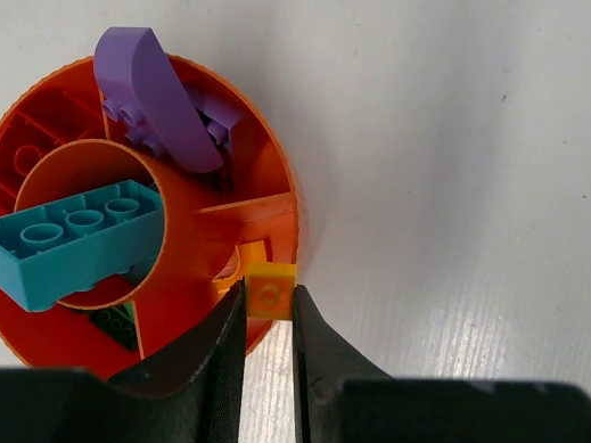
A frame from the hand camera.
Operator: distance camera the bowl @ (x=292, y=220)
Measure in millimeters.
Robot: 184
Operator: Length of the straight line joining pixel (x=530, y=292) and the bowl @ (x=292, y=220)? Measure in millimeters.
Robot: 155
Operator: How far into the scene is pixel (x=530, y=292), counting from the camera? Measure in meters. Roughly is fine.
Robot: 0.25
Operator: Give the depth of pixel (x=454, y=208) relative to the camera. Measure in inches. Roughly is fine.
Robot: 10
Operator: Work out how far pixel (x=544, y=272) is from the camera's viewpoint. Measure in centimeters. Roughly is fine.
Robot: 25
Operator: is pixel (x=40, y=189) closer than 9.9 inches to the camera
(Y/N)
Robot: Y
